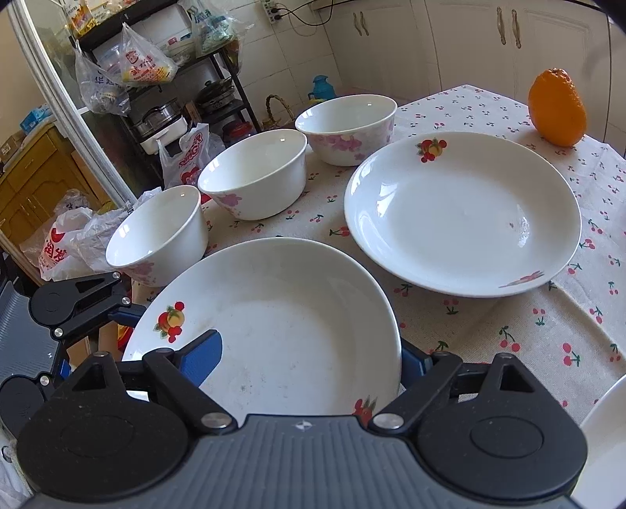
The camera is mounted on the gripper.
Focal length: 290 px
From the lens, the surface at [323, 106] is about 30.8 cm away.
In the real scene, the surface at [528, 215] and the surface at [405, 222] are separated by 10.5 cm, point to point.
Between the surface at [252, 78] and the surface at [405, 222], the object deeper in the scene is the surface at [252, 78].
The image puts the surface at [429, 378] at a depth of 7.4 cm.
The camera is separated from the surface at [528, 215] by 17.6 cm.
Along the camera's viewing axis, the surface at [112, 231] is 69.9 cm out.
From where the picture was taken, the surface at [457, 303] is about 16.5 cm away.
